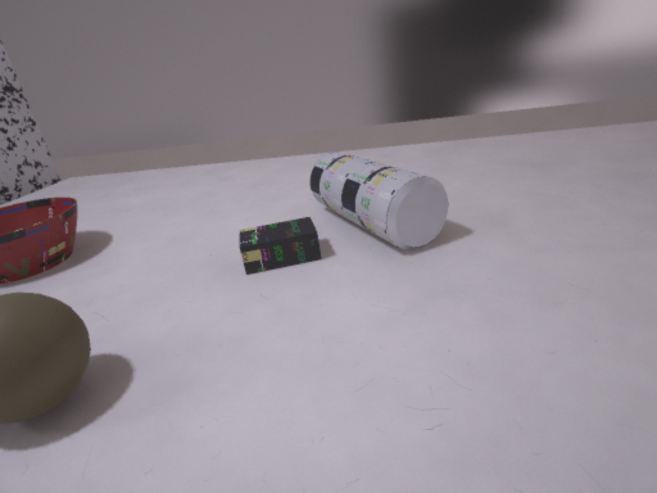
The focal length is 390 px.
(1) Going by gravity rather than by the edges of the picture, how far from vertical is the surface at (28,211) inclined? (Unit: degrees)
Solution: 19
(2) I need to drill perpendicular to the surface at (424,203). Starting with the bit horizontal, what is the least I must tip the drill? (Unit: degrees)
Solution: 0
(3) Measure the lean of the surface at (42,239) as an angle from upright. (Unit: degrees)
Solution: 22
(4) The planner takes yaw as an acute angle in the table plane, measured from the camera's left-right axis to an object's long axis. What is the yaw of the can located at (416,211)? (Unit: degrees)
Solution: 63
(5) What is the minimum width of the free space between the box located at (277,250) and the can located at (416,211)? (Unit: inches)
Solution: 1.2
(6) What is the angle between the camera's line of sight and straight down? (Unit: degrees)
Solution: 65
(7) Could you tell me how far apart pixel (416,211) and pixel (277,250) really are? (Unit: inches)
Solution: 3.9
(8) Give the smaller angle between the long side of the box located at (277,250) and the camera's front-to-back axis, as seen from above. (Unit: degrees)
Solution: 82
